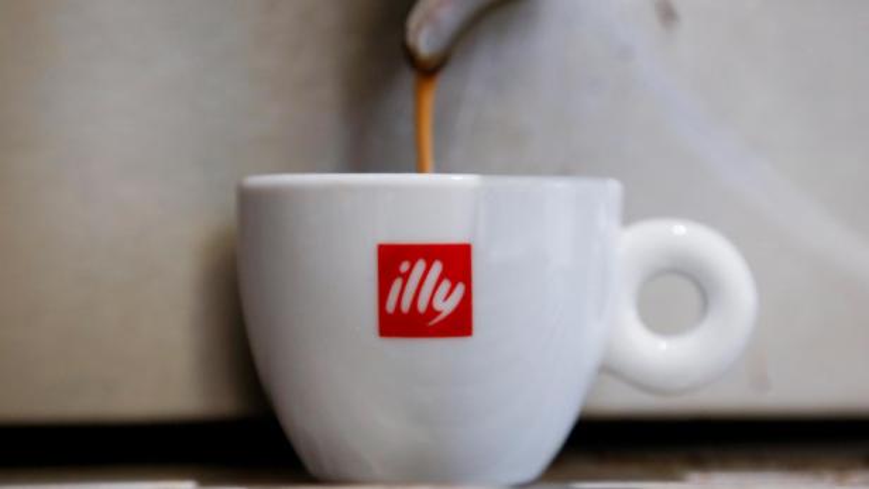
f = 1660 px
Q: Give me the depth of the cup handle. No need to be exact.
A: 288 mm
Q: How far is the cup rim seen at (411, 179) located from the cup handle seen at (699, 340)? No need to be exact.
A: 60 mm
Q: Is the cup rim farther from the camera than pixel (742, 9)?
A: no
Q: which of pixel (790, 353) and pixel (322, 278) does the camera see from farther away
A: pixel (790, 353)
